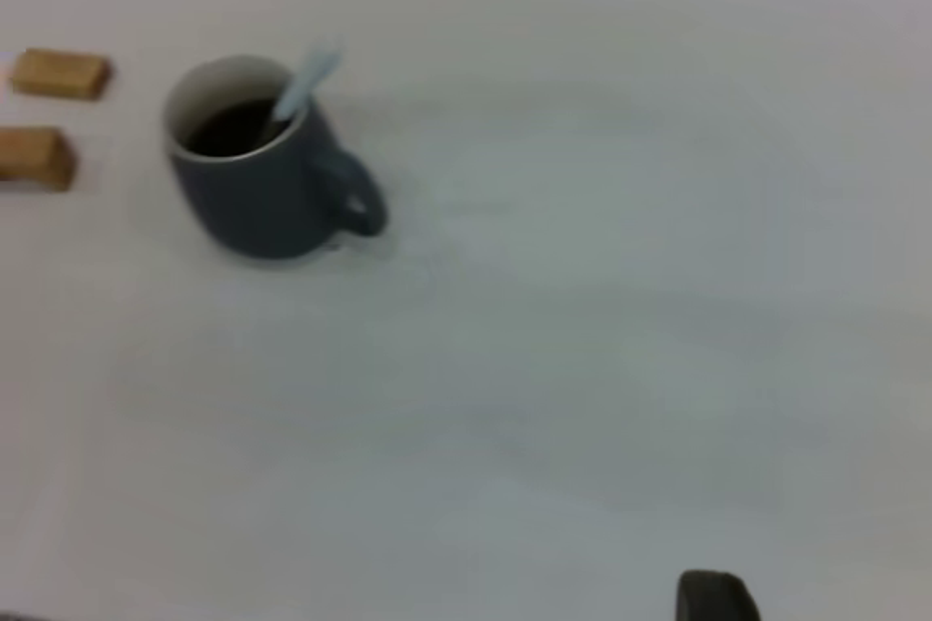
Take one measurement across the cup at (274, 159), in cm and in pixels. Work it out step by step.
True size ~ 8.6 cm
Opposite edges: (200, 219), (325, 120)
Size in pixels = sqrt((325 - 200)**2 + (219 - 120)**2) = 159 px
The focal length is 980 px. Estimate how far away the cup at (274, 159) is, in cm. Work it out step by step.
Distance from the camera = focal length * true size / size in pixels = 980 * 8.6 / 159 = 53.0 cm
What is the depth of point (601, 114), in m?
0.601
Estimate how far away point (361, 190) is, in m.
0.516
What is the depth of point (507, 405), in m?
0.516
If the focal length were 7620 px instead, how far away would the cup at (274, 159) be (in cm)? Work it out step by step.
Distance from the camera = focal length * true size / size in pixels = 7620 * 8.6 / 159 = 412.2 cm
